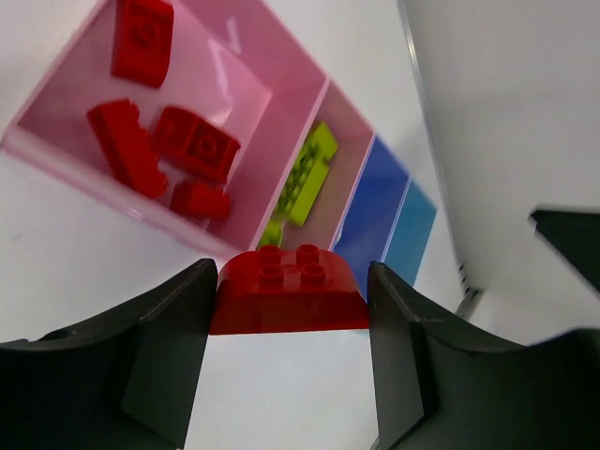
### Which way does the lime green lego at 274,233 need to move relative to the camera to reach the red lego at 274,290, farther or closer?
A: closer
B: farther
A: closer

### is the red lego at 274,290 down or up from the pink box at 240,72 in the frame
A: up
B: down
B: down

### Looking at the frame, which way is the pink box at 240,72 from the lime green lego at 274,233, up or down?
A: up
B: down
A: up

### The red lego at 274,290 is fixed. To meet it, should the pink box at 240,72 go farther from the camera or closer to the camera? Select one of those two.
A: farther
B: closer
B: closer

